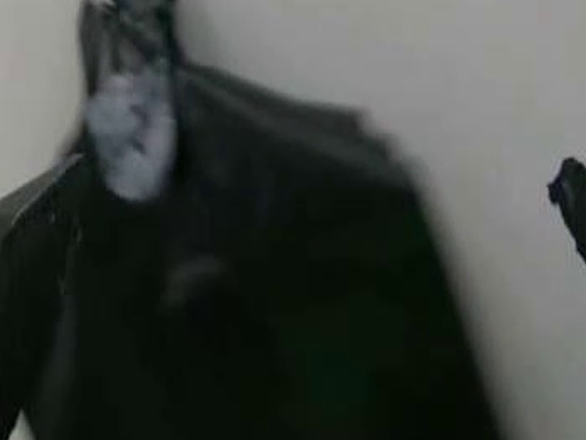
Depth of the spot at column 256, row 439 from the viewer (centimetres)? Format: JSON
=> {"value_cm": 39.0}
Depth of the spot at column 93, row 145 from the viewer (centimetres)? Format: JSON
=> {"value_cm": 34.7}
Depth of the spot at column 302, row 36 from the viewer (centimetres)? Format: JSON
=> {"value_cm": 35.5}
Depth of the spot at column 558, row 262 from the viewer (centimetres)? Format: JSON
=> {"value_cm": 37.0}
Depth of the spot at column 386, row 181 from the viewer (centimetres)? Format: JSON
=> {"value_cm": 30.8}
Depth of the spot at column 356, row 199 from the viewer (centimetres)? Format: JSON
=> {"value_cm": 31.0}
